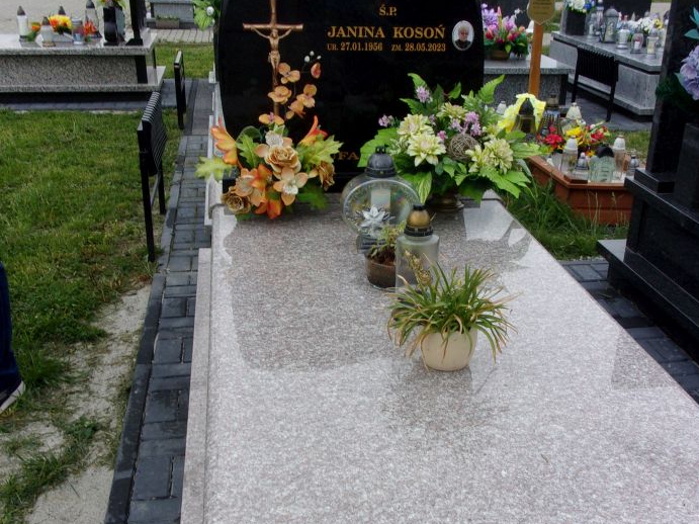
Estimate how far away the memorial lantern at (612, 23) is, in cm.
859.1
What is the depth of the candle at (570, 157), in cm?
470.4
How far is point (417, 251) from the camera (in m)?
2.352
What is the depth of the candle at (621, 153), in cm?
475.6
